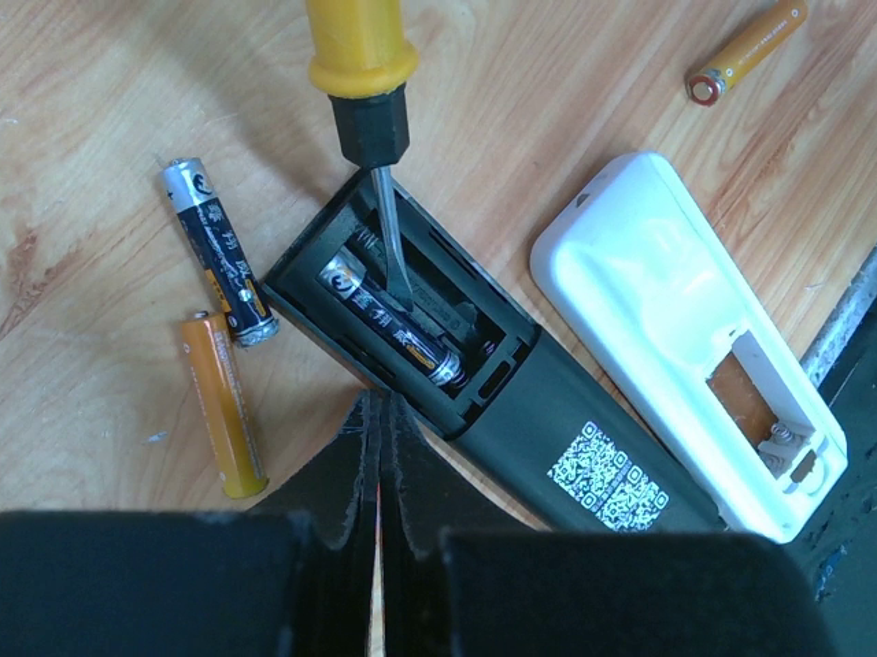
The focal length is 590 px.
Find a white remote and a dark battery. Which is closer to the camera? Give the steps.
White remote: at (683, 329), depth ≈ 16.0 cm
Dark battery: at (219, 253), depth ≈ 12.9 cm
Depths: 12.9 < 16.0
Closer: dark battery
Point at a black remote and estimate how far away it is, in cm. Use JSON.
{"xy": [561, 424], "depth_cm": 15.6}
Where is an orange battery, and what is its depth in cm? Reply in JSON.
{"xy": [221, 408], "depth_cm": 13.6}
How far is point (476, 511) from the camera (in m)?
0.078
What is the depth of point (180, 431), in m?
0.138
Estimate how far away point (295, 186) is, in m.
0.140
